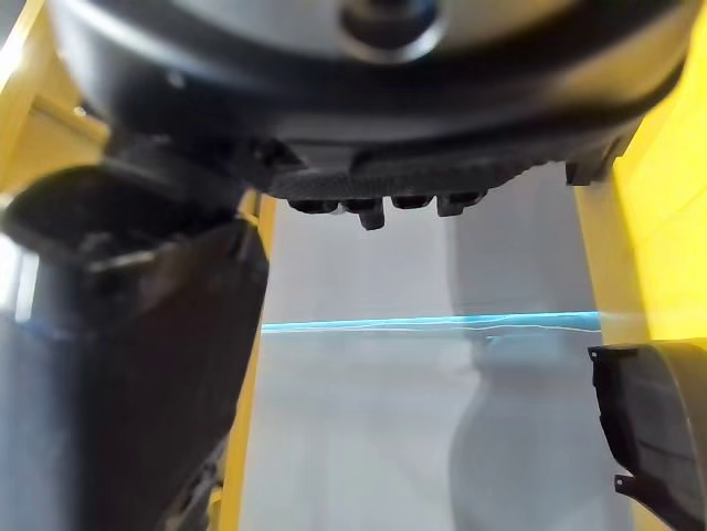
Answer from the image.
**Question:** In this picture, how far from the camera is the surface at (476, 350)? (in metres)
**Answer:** 0.810 m.

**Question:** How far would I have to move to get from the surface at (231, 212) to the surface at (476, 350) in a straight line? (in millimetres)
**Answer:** 833 mm.

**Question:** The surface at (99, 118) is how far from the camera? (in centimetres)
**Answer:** 5.3 cm.

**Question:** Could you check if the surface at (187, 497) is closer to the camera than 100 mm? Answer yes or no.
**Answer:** Yes.

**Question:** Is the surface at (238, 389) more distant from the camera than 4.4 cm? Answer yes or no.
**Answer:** Yes.

